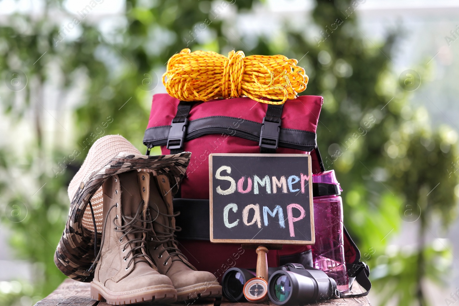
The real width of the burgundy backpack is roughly 336 mm.
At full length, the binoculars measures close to 186 mm.
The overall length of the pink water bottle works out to 222 mm.
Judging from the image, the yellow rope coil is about 270 mm long.
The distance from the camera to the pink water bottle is 1116 mm.
